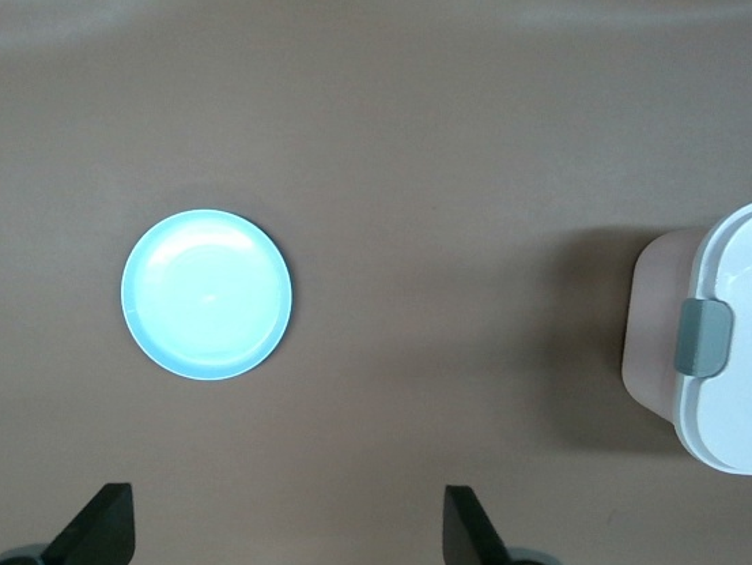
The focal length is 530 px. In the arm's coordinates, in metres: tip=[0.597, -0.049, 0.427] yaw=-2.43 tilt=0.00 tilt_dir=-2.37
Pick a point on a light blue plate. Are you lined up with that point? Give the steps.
Light blue plate: pixel (206, 290)
Spot straight below the gripper: (312, 337)
Gap right in the image ≈ -0.116 m
Gap up in the image ≈ 0.055 m
Image right, in the arm's axes = (cos(yaw), sin(yaw)) = (cos(-2.43), sin(-2.43)) = (-0.757, -0.653)
Image up, in the arm's axes = (-sin(yaw), cos(yaw)) = (0.653, -0.757)
Move = gap right · image right + gap up · image up = -0.116 · (-0.757, -0.653) + 0.055 · (0.653, -0.757) = (0.124, 0.034) m
New position = tip + move = (0.597, -0.049) + (0.124, 0.034) = (0.721, -0.015) m
Distance to move = √(0.124² + 0.034²) = 0.129 m
Lined up (within 0.02 m)? 0.129 ≥ 0.02, so no
